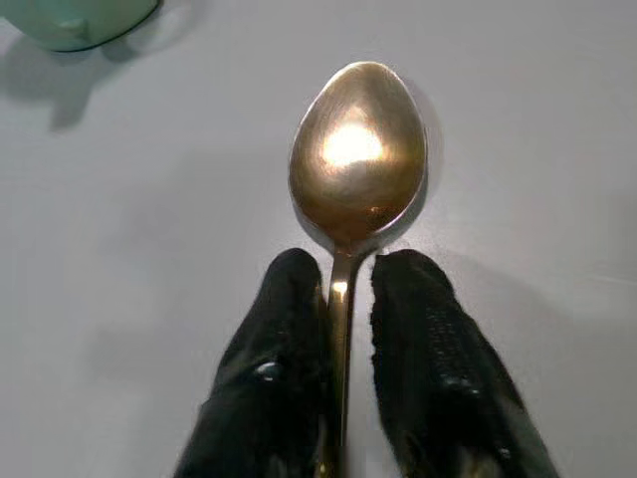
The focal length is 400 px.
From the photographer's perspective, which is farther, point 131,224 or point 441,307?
point 131,224

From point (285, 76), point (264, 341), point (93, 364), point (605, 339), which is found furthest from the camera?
point (285, 76)

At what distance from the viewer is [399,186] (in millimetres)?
108

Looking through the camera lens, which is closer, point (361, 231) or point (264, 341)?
point (264, 341)

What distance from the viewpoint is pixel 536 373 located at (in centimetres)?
9.0

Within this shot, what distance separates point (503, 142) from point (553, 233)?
3.0cm

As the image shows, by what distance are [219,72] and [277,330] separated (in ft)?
0.39

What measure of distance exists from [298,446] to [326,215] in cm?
5.9

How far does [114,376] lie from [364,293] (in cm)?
7.3

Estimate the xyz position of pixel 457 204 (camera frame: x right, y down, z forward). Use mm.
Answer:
(39, -9, 111)

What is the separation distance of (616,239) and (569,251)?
0.01 meters

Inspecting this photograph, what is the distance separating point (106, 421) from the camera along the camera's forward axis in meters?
0.11

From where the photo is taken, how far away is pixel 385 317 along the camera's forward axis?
0.278ft

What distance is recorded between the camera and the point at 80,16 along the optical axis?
0.587 ft

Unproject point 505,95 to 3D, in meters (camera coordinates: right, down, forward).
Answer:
(0.057, -0.043, 0.122)

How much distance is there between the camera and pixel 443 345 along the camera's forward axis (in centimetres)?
6.7

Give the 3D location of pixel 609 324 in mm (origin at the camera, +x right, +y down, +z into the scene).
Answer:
(68, 20, 93)

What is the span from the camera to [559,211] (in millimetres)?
106

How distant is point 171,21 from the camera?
0.18m

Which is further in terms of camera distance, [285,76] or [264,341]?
[285,76]

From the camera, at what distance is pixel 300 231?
11.8cm

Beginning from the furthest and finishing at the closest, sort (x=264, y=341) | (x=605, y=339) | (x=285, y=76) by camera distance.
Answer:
(x=285, y=76)
(x=605, y=339)
(x=264, y=341)

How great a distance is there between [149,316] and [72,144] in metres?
0.09
